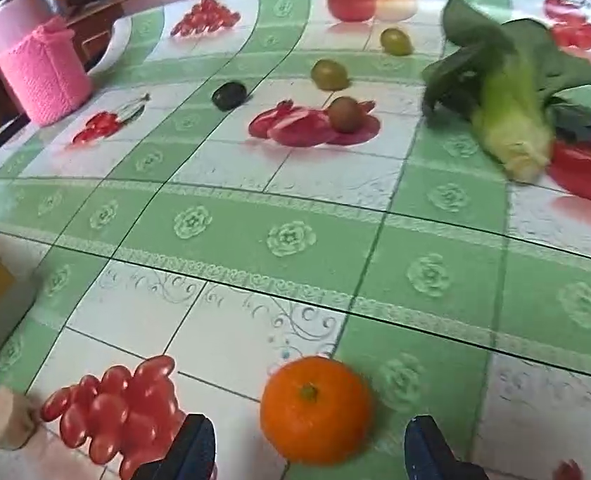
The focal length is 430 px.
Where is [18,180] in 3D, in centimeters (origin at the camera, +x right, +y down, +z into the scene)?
(-24.5, -6.3, 32.8)

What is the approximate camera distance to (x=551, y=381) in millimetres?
133

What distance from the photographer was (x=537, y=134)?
0.192 metres

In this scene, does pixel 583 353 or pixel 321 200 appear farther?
pixel 321 200

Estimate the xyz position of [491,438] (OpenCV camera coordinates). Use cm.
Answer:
(6.7, 6.5, 12.4)

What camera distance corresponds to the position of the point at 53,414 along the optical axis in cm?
16.0

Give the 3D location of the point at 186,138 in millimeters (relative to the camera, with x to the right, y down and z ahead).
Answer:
(-77, -74, 295)

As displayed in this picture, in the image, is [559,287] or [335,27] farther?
[335,27]

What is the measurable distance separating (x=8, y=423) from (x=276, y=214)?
16.1cm

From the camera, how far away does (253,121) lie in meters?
0.291

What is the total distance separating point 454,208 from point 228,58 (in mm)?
291

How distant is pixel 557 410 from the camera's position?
0.125 meters

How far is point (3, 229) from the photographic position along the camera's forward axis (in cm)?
27.7

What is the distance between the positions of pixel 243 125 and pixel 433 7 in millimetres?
218

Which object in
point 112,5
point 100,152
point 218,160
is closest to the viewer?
point 218,160

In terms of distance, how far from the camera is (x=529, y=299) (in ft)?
0.520

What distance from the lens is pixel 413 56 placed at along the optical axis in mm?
331

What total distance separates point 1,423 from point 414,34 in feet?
1.329

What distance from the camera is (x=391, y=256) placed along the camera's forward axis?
0.610 ft

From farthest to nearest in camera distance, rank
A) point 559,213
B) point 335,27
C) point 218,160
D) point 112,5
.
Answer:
point 112,5 → point 335,27 → point 218,160 → point 559,213

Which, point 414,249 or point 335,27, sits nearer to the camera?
point 414,249

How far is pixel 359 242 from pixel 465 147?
9.7 centimetres

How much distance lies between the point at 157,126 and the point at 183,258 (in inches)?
6.18
